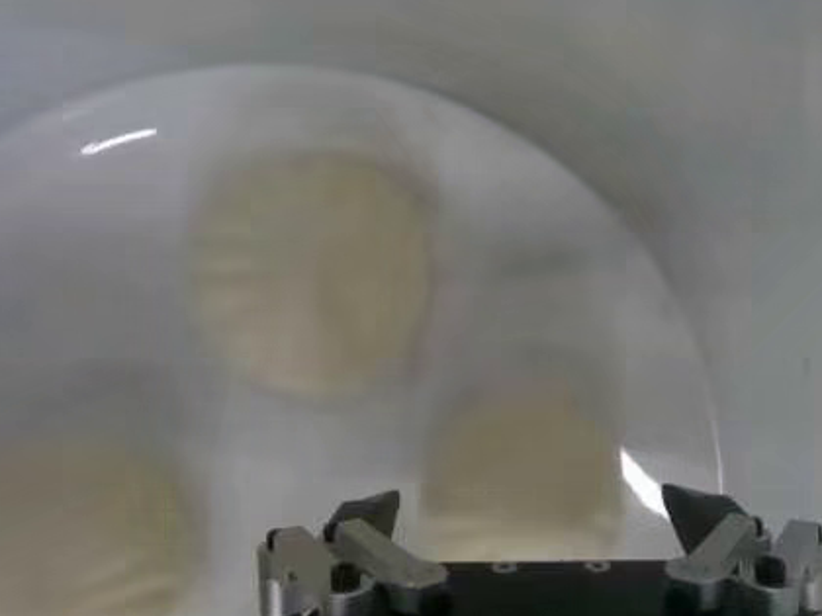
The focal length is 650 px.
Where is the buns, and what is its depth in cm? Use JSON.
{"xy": [306, 266], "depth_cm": 23.0}
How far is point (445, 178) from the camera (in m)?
0.235
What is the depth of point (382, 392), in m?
0.242
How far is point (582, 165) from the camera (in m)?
0.268
